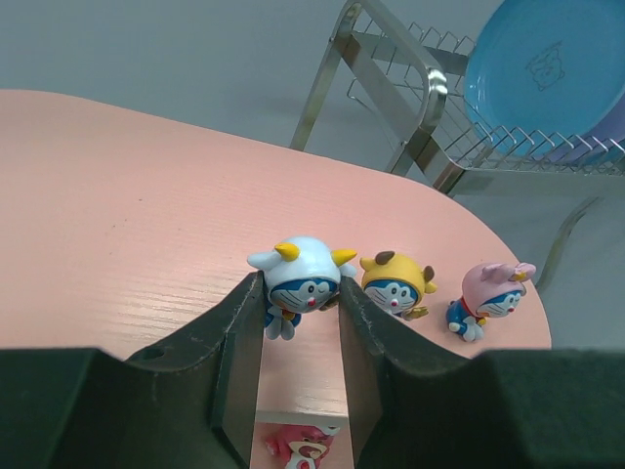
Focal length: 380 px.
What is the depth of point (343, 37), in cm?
44.6
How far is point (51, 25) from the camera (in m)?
0.392
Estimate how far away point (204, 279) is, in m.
0.184
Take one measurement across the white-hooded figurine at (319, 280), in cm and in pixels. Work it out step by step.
Actual span ~ 3.6 cm
Edge pixels: (266, 294), (356, 272)
Span in the image = sqrt((356 - 266)**2 + (294 - 272)**2) = 93 px
